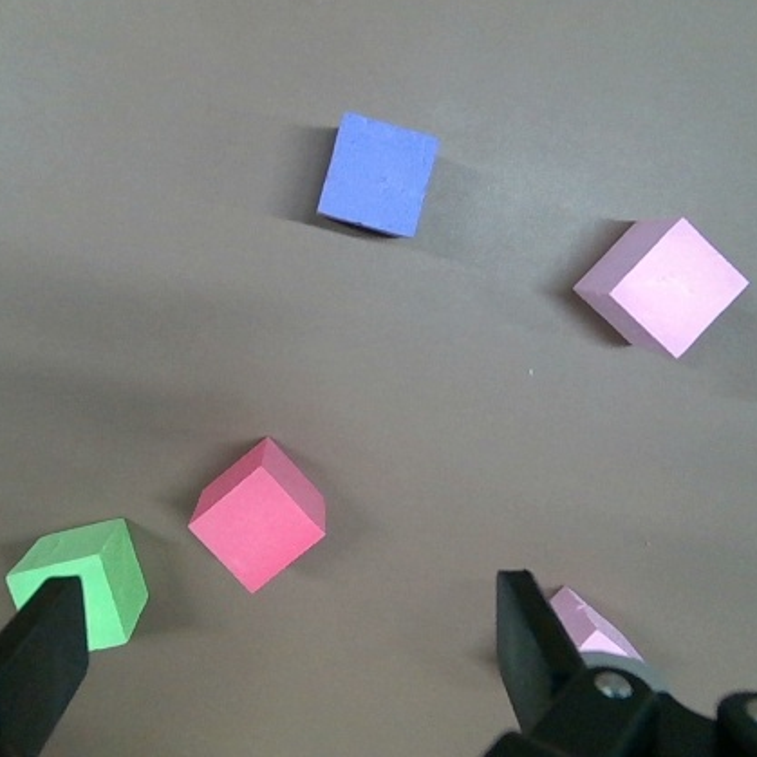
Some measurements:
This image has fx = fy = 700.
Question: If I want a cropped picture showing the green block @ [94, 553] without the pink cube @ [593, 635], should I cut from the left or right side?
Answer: Right

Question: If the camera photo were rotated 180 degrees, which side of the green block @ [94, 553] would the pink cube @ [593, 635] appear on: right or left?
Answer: Left

